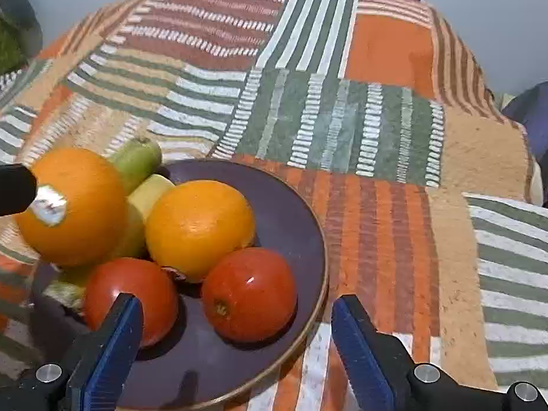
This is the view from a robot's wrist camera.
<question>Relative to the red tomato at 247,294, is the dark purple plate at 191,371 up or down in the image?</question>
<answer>Down.</answer>
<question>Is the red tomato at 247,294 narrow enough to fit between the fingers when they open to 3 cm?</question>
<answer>No.</answer>
